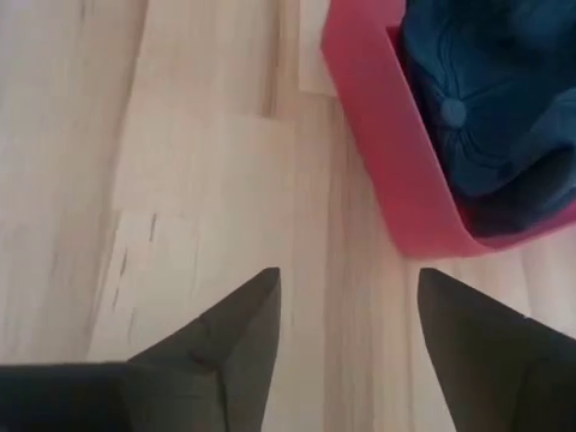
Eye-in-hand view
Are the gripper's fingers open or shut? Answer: Open
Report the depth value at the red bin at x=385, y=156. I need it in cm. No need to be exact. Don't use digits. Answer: twenty-one centimetres
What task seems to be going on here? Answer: Possibly handling a cap and a bin
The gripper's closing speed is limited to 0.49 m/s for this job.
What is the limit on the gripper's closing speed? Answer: 0.49 m/s
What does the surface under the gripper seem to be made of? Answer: It seems to be made of light-coloured wood.
